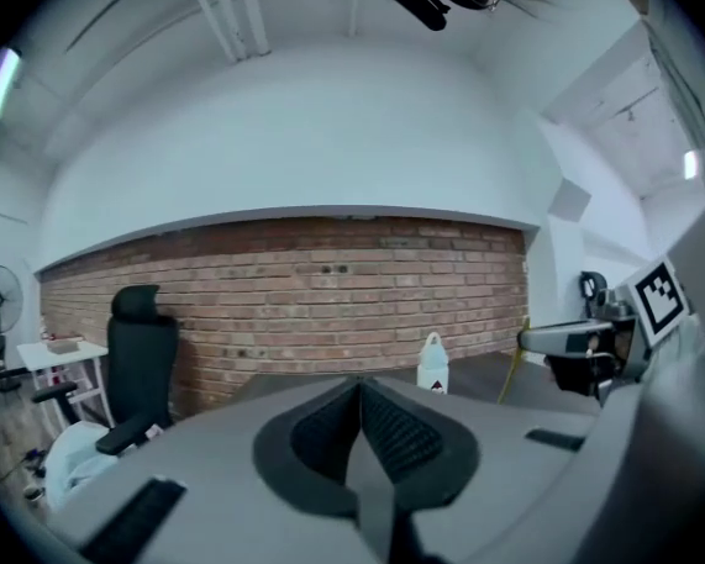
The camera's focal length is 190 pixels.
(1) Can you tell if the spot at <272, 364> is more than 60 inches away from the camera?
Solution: no
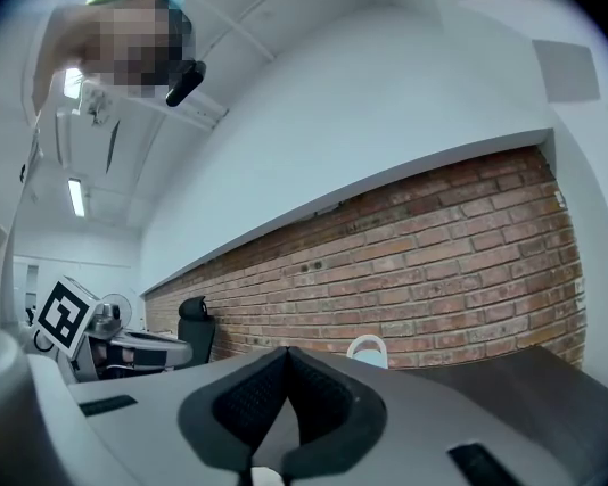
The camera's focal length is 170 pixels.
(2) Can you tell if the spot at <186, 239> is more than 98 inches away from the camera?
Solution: no
